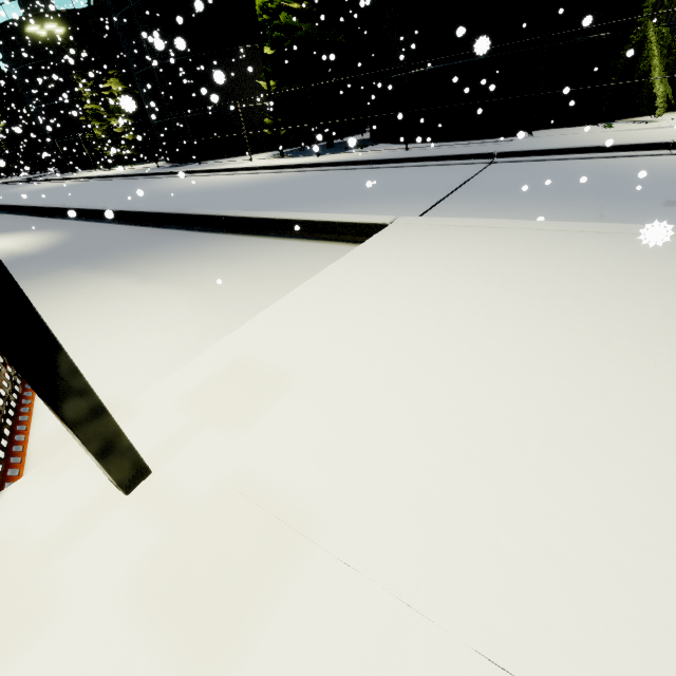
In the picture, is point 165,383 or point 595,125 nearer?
point 165,383

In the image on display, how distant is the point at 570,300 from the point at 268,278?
170 inches

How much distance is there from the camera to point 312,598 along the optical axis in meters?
1.48

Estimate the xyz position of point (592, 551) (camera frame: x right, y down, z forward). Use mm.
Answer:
(1124, 947, 1496)

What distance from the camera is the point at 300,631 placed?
4.57ft

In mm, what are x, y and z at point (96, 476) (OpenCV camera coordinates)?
(-1561, 898, 2186)

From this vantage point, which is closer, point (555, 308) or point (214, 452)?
point (214, 452)

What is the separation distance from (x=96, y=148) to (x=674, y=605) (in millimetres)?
44312

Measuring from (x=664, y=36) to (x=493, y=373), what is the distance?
59.6ft

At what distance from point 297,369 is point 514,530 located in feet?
6.02

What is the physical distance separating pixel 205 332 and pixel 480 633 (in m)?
3.76

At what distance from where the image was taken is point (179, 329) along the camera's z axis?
414cm

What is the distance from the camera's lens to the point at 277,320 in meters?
3.58

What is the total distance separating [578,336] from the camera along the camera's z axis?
8.99 ft

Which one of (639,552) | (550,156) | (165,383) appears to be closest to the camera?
(639,552)

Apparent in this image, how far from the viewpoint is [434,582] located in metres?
1.48

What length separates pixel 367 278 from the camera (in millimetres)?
4168

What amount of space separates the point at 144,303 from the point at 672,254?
6553 millimetres

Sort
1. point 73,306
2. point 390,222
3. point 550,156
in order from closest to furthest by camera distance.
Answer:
point 73,306
point 390,222
point 550,156

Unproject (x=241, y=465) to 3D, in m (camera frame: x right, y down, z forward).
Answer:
(-0.61, 0.80, 2.12)

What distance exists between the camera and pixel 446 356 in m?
2.73

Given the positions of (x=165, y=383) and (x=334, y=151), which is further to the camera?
(x=334, y=151)

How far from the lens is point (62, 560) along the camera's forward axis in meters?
1.77
